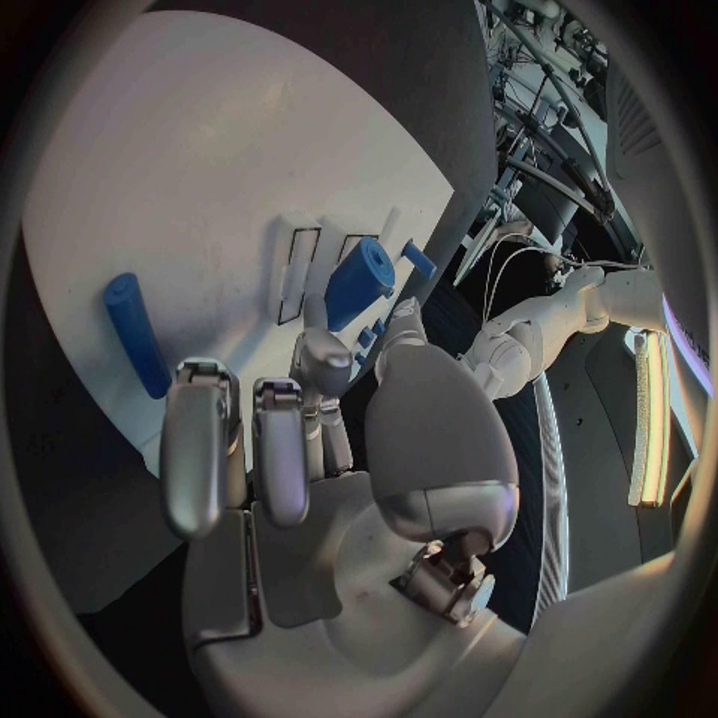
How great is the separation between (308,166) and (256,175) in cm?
2.8

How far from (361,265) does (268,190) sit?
60 mm

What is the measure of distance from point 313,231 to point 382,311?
0.747 ft

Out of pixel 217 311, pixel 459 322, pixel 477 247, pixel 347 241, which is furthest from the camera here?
pixel 459 322

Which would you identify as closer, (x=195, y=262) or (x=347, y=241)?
(x=195, y=262)

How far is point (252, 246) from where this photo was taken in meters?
0.09

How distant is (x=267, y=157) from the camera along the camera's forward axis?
65 mm

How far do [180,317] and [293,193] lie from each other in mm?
75

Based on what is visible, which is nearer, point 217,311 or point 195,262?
point 195,262

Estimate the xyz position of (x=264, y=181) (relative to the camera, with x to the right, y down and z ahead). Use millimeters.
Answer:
(-40, -63, 72)

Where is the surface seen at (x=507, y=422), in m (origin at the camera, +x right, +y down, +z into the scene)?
(1.495, 0.500, 1.569)

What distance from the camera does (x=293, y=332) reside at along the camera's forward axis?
0.17m

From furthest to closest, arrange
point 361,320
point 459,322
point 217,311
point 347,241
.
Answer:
1. point 459,322
2. point 361,320
3. point 347,241
4. point 217,311

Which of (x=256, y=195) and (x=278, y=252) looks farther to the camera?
(x=278, y=252)

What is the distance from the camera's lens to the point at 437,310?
6.221ft

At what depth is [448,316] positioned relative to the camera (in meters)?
1.91

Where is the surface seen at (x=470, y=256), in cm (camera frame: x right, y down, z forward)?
(94.3, -65.3, 137.9)

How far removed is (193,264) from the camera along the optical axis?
0.07 meters

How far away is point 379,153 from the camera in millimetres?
107

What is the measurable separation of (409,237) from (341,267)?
139 mm

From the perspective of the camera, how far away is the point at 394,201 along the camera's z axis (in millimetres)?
155

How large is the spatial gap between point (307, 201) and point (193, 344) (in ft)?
0.29

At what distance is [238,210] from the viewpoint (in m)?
0.07
